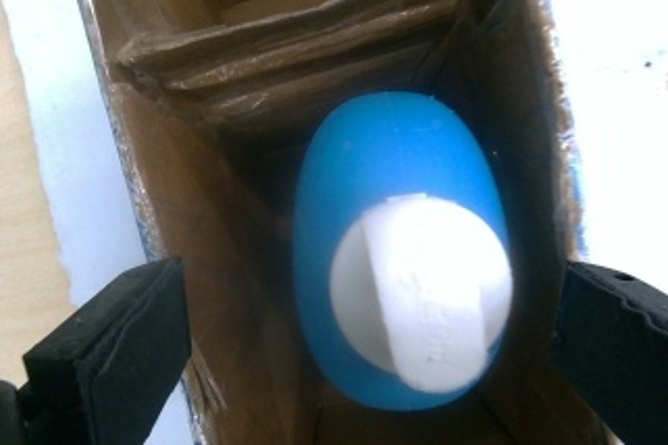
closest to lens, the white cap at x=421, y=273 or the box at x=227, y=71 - The white cap
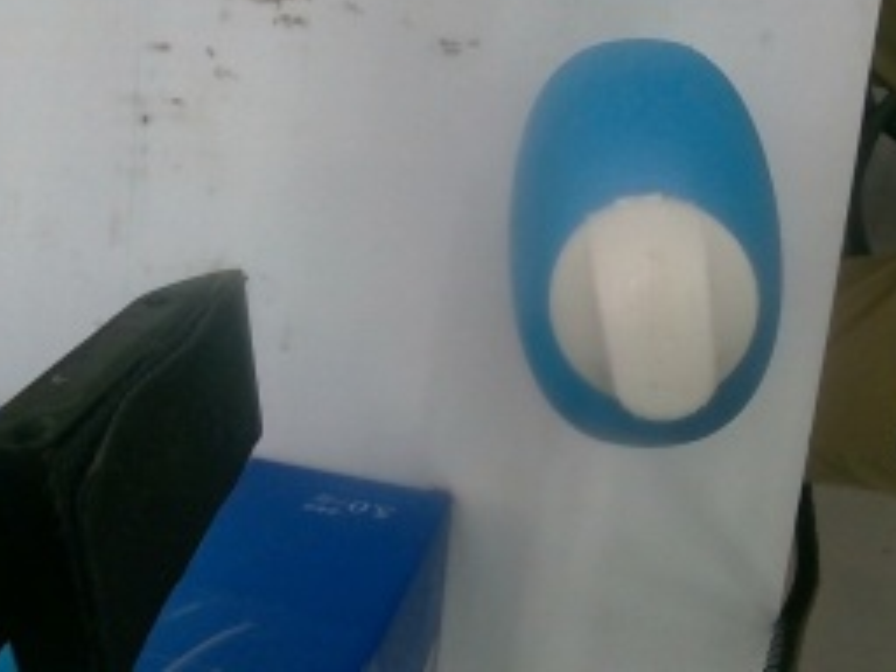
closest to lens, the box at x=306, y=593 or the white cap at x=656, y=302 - The white cap
